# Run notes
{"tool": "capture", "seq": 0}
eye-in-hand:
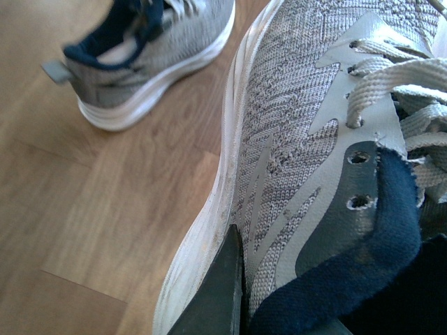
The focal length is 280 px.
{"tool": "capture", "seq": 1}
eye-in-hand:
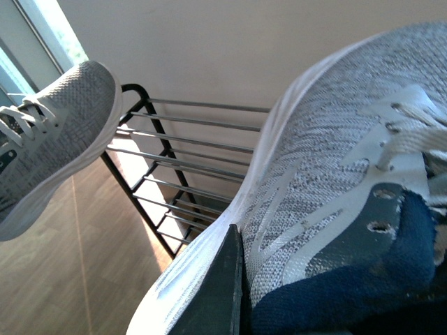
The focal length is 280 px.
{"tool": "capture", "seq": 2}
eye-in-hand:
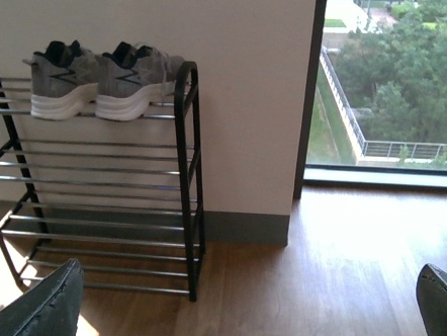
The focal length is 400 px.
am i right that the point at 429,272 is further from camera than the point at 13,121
No.
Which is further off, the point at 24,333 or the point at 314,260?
The point at 314,260.
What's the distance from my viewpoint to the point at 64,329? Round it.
3 inches.
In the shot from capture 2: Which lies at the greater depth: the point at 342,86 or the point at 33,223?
The point at 342,86.
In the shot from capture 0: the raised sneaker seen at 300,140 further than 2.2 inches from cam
Yes.
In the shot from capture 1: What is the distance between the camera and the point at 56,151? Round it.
12 inches.
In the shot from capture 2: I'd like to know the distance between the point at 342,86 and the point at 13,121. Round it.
37 inches.
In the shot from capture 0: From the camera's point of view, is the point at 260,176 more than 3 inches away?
Yes.
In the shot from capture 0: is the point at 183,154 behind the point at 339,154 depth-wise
Yes.
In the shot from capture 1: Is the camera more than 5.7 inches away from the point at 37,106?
Yes.
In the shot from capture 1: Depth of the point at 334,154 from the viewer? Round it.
4 inches.
